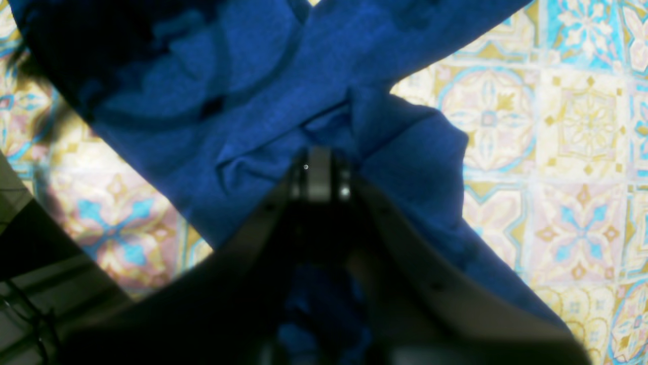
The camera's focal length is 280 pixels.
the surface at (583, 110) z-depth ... 22.7 cm
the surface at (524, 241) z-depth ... 22.2 cm
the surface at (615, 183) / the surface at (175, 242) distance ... 35.4 cm
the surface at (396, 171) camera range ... 17.5 cm
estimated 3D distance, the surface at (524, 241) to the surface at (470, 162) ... 7.9 cm
